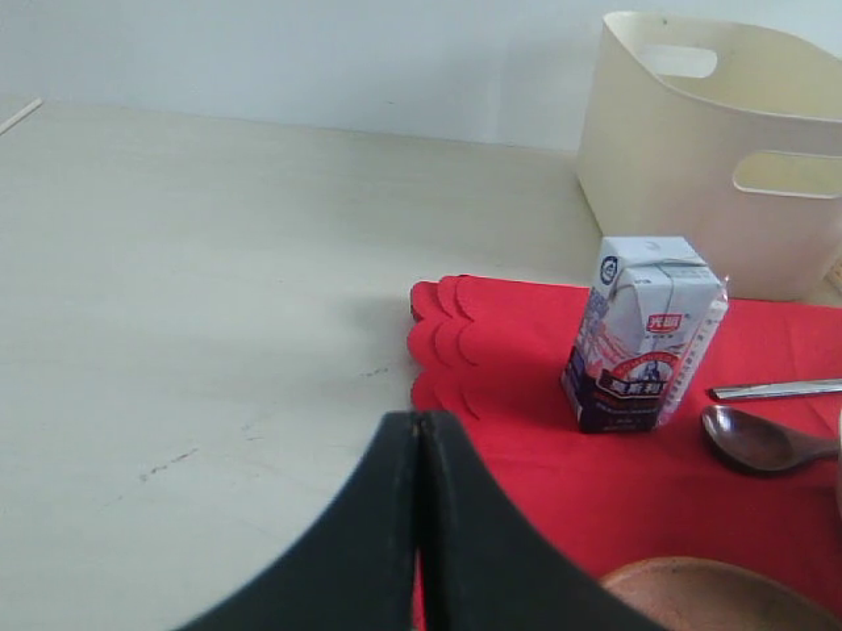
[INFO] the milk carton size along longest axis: 106 mm.
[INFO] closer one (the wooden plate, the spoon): The wooden plate.
